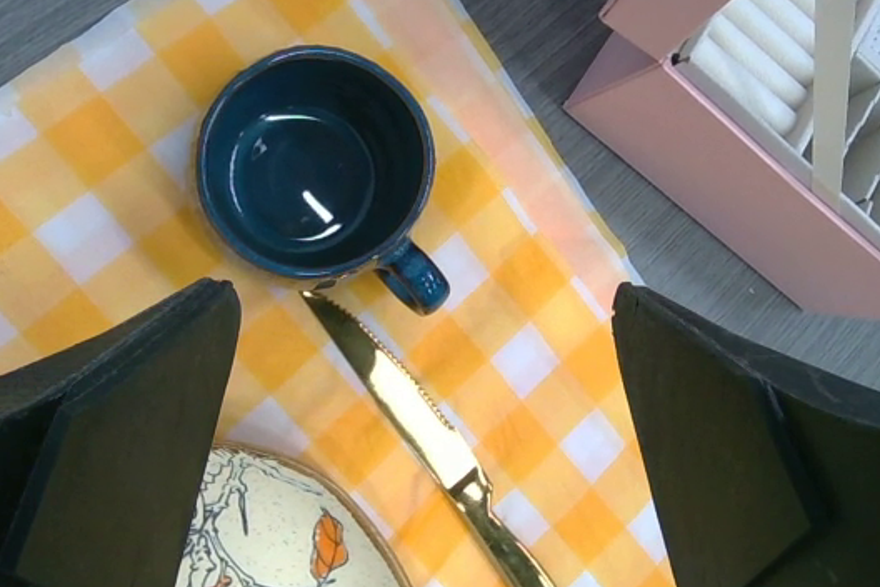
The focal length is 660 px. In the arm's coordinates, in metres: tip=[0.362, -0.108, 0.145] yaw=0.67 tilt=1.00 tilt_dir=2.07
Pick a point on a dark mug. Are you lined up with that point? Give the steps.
Dark mug: at (315, 144)
Going straight down, the gripper lands at: (349, 290)
Gap right in the picture: about -0.015 m
Gap up in the picture: about 0.059 m
Picture right, in the arm's axes = (cos(yaw), sin(yaw)) = (cos(0.67), sin(0.67)) = (0.784, 0.621)
Picture up, in the arm's axes = (-sin(yaw), cos(yaw)) = (-0.621, 0.784)
Move = gap right * picture right + gap up * picture up = -0.015 * (0.784, 0.621) + 0.059 * (-0.621, 0.784) = (-0.048, 0.037) m
Target = tip + move = (0.362, -0.108) + (-0.048, 0.037) = (0.314, -0.071) m
Length of the move = sqrt((-0.048)^2 + 0.037^2) = 0.061 m
Lined up (within 0.02 m)? 0.061 >= 0.02, so no
